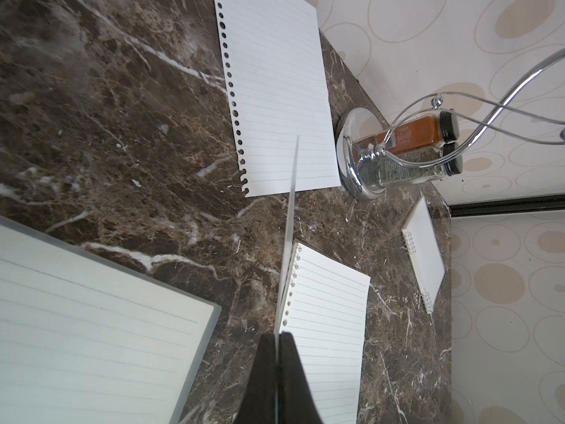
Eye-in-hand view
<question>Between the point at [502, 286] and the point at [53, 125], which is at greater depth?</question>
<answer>point at [502, 286]</answer>
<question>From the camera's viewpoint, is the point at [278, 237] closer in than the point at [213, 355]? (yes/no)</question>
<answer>no</answer>
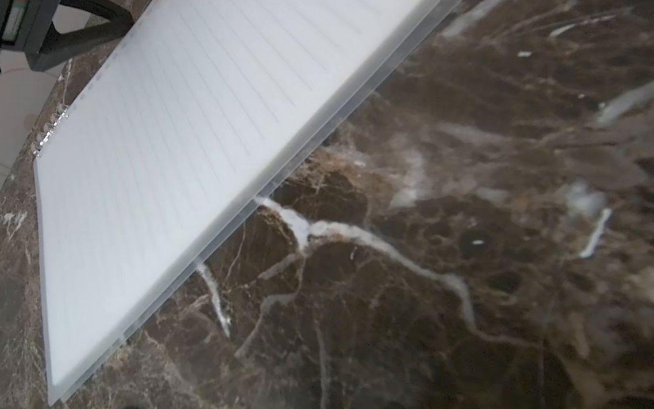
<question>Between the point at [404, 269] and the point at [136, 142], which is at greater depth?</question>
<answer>point at [136, 142]</answer>
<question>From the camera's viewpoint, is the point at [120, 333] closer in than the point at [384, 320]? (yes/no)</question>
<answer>no</answer>
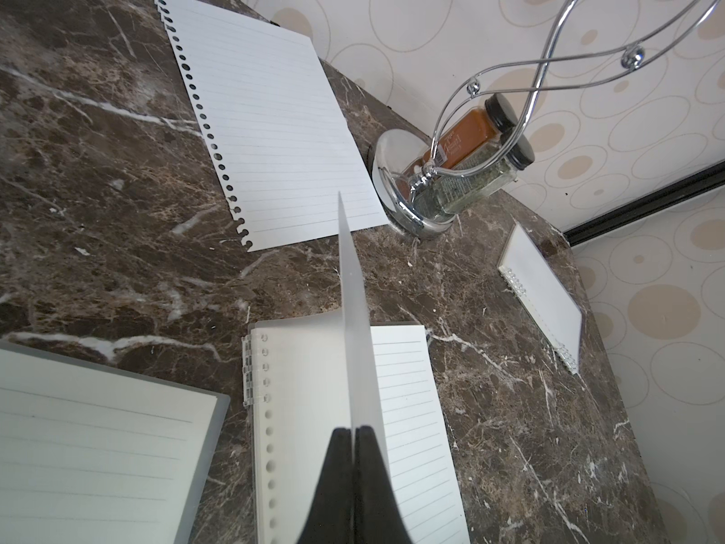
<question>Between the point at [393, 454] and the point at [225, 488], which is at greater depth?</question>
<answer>point at [393, 454]</answer>
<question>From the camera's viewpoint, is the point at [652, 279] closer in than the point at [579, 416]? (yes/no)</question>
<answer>no</answer>
